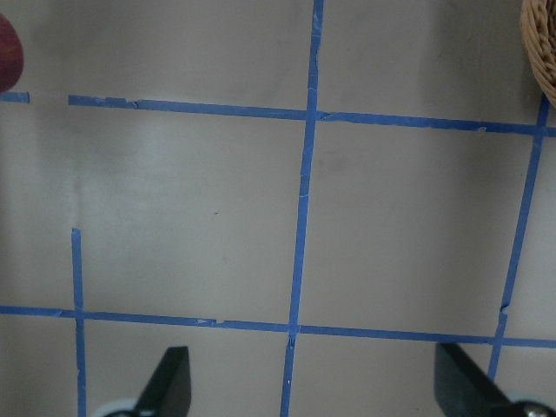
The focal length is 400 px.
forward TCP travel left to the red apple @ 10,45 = 6.8 in
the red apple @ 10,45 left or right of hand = left
